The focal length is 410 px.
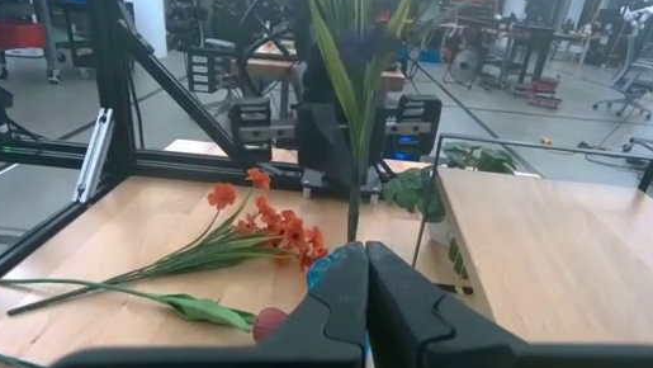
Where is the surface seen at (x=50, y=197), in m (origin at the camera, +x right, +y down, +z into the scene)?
(-1.456, 0.071, 2.164)

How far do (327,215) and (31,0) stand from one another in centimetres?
434.7

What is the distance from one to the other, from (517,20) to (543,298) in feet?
15.532

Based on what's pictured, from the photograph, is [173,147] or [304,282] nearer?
[304,282]

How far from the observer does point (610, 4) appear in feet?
12.875

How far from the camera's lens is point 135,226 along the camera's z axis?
1.739 feet

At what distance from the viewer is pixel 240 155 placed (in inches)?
25.57

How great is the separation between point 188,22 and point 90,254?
1574 millimetres

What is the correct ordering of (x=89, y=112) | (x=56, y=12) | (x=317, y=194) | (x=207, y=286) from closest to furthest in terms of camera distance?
1. (x=207, y=286)
2. (x=317, y=194)
3. (x=89, y=112)
4. (x=56, y=12)

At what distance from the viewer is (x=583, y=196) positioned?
368 mm

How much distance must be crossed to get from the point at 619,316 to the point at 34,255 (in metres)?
0.543

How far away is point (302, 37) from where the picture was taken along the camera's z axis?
0.404 metres

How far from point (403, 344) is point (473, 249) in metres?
0.220

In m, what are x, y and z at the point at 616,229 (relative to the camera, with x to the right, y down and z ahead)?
(0.223, 0.035, 0.312)

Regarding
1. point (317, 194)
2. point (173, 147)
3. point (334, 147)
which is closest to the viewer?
point (334, 147)

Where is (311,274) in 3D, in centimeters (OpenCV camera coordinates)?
(-1.4, 8.1, 36.6)

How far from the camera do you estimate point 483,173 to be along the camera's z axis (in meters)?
0.398

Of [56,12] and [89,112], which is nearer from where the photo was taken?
[89,112]

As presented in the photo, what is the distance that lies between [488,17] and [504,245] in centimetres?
467.1

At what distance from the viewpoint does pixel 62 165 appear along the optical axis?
0.678 metres

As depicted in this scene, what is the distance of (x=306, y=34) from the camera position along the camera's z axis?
39.5 cm

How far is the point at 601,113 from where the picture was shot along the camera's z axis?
13.129 ft

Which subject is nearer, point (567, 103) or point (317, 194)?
point (317, 194)
